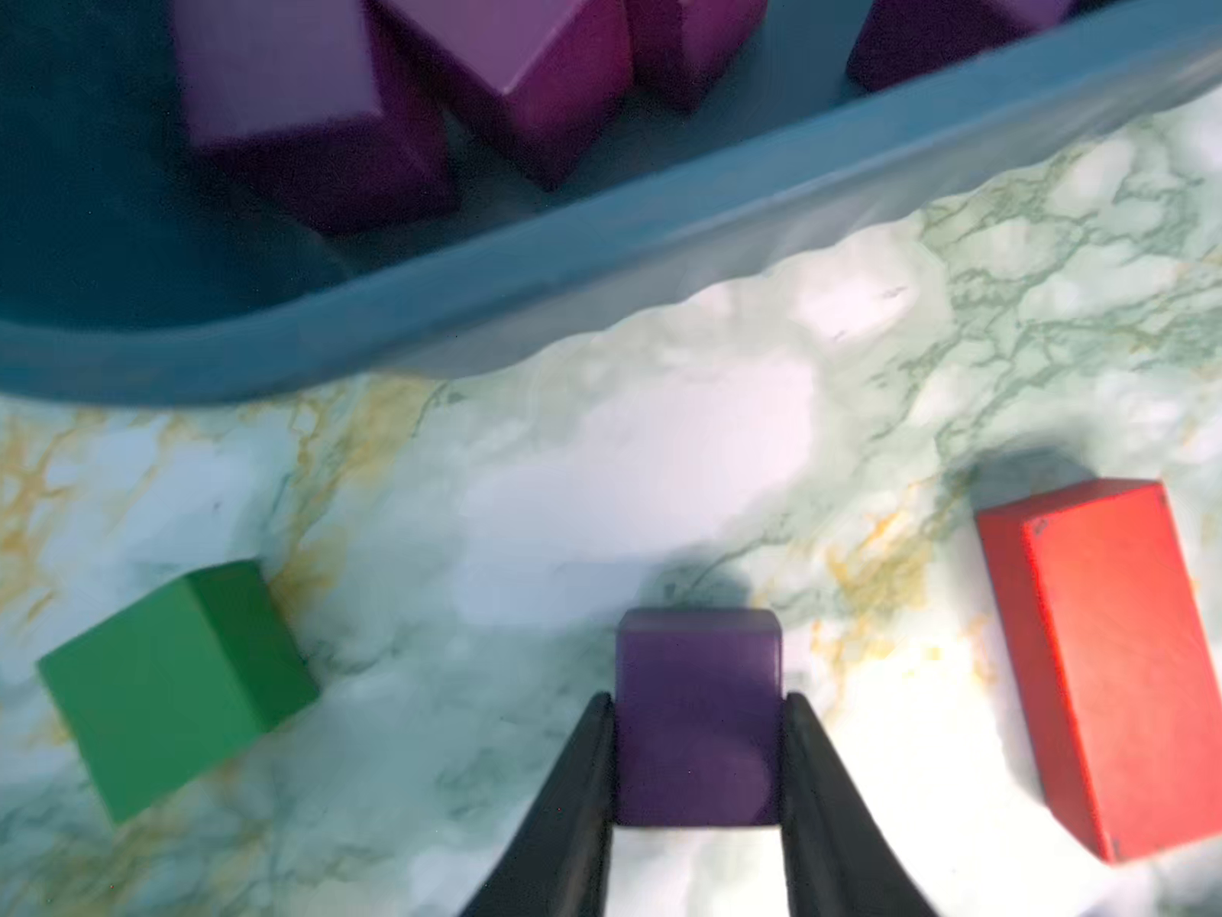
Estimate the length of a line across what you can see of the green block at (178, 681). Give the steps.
True span ≈ 3.0 cm
Edge pixels: (132, 603), (226, 761)
Span in the image = √((226 - 132)² + (761 - 603)²) = 184 px
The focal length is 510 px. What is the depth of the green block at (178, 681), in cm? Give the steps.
Distance from the camera = focal length × true span / span in the image = 510 × 3.0 / 184 = 8.3 cm
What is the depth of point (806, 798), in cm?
7.2
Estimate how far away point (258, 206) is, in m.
0.098
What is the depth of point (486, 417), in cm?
10.8
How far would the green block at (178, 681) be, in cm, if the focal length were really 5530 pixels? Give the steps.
Distance from the camera = focal length × true span / span in the image = 5530 × 3.0 / 184 = 90.2 cm
